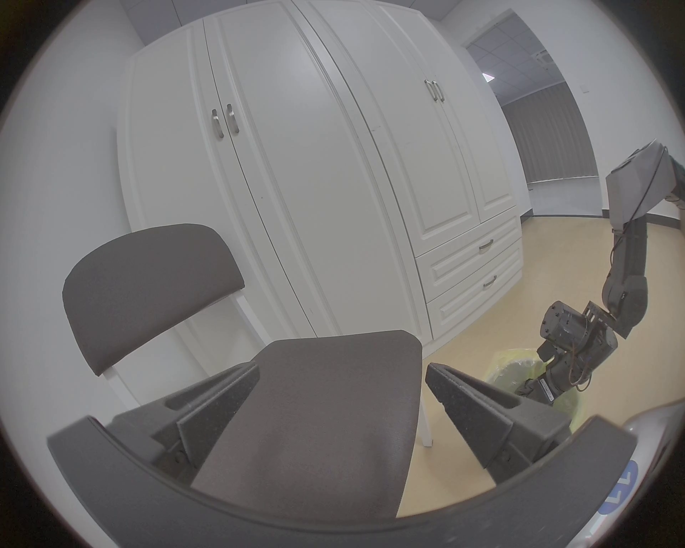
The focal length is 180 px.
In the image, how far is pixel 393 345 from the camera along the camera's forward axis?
10.91 inches

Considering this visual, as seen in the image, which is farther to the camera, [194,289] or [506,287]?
[506,287]

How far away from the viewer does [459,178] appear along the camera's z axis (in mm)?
606

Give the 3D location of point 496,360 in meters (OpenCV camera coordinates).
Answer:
(0.590, 0.326, 0.537)

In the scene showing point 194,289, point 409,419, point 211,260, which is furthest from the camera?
point 211,260

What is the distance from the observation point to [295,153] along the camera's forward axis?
0.45 m

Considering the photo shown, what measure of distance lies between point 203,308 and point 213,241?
16.1cm

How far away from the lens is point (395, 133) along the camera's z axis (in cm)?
51.0

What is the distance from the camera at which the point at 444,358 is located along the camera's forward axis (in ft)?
2.22

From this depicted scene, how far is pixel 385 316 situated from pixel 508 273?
2.591ft

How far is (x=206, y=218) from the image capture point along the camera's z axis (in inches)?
16.49

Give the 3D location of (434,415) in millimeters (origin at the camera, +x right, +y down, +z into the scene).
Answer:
(304, 461, 473)

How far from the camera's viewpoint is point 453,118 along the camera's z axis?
0.56 metres

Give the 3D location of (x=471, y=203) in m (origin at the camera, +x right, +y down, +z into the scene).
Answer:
(0.536, -0.296, 0.640)

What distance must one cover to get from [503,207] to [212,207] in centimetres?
119.4

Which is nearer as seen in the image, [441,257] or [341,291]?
[341,291]

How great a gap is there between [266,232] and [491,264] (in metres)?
0.95

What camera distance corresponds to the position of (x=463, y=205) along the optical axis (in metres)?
0.63

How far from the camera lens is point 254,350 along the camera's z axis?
513 millimetres

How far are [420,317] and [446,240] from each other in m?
0.30

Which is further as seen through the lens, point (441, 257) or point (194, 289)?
point (441, 257)

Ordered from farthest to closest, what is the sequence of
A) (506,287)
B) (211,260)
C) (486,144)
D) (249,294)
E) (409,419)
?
(506,287) > (486,144) > (249,294) > (211,260) > (409,419)

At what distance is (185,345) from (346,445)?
0.60m
